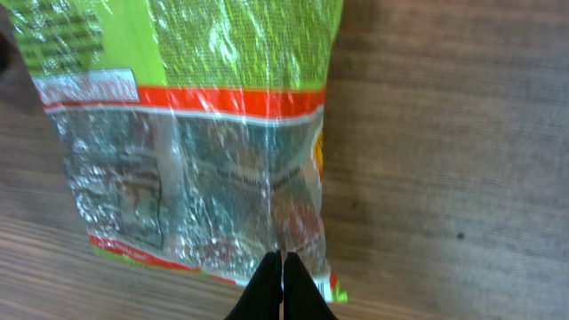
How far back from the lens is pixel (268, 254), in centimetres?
Depth: 9 cm.
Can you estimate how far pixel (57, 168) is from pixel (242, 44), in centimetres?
Around 14 cm.
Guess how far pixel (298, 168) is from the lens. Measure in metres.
Somewhere near 0.10 m.
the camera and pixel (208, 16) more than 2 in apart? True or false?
true
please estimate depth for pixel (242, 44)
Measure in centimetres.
Somewhere near 9 cm.
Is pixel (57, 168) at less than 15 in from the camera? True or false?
true
